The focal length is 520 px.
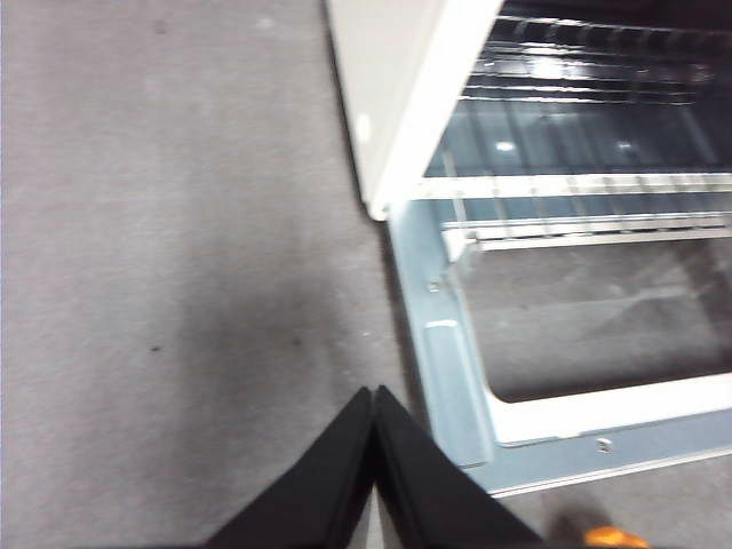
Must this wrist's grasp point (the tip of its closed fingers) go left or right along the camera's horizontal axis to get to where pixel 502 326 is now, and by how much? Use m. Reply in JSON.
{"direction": "right", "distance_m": 0.080}

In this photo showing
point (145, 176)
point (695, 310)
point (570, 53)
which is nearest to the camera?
point (145, 176)

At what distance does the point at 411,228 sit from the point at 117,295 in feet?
0.552

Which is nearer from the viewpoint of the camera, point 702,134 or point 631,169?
point 631,169

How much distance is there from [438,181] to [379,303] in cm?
8.2

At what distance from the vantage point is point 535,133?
1.257ft

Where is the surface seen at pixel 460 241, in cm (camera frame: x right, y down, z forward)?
(5.0, -1.9, 30.4)

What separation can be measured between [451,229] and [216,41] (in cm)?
23.8

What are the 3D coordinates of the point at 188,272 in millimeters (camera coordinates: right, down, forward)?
(-108, -1, 302)

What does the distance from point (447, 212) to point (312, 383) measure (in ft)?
0.420

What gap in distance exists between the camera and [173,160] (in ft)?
1.104

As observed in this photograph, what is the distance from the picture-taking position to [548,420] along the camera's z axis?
0.259m

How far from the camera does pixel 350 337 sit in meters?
0.304

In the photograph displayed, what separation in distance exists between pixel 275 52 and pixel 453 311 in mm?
257

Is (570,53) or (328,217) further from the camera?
(570,53)

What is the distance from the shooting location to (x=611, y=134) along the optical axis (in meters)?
0.399

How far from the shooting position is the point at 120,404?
0.861 feet

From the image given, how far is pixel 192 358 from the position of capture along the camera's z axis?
280 millimetres

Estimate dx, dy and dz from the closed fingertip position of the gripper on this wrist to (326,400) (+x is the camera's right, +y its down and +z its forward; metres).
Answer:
(-0.027, 0.039, 0.161)

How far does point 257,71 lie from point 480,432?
0.985 feet

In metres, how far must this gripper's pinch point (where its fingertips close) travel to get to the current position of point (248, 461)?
0.166

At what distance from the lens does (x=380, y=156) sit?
0.922 feet

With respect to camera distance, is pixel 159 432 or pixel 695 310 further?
pixel 695 310

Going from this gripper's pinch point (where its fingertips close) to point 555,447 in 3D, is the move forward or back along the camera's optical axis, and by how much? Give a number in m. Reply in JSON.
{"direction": "forward", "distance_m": 0.129}

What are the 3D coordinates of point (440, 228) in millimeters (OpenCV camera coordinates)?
(39, -28, 306)

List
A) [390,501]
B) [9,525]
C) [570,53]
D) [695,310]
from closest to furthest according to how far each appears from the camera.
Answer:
1. [390,501]
2. [9,525]
3. [695,310]
4. [570,53]

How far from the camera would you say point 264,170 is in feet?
1.140
